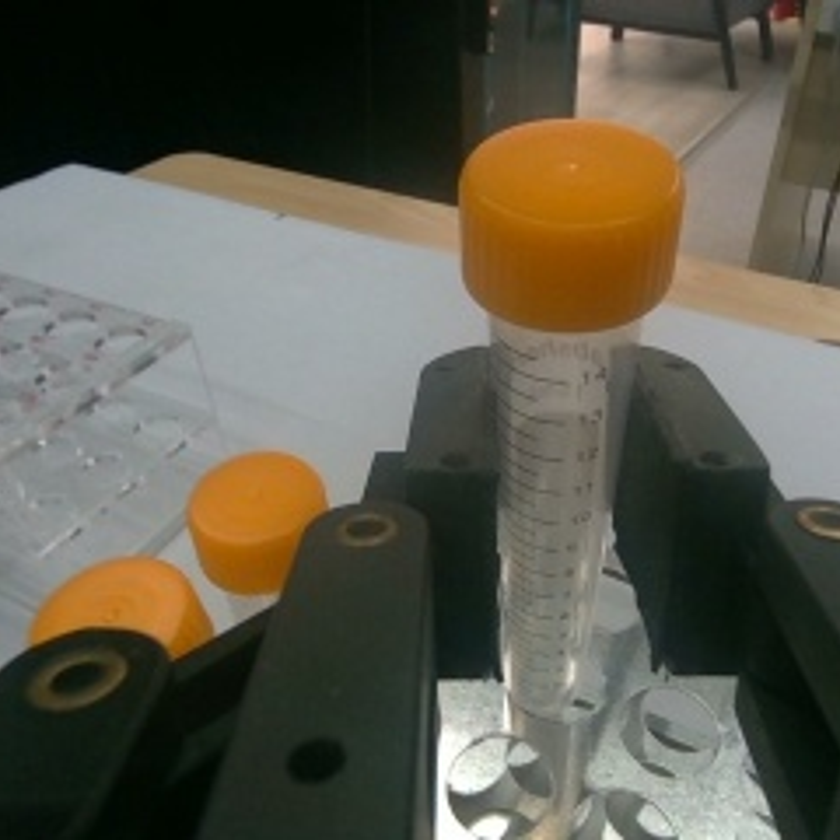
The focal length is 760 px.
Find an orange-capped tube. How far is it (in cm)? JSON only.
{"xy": [131, 593], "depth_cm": 9.9}
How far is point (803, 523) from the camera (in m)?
0.072
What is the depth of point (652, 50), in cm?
368.0
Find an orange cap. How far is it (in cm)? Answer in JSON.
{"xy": [568, 183], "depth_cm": 6.2}
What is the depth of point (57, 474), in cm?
25.6
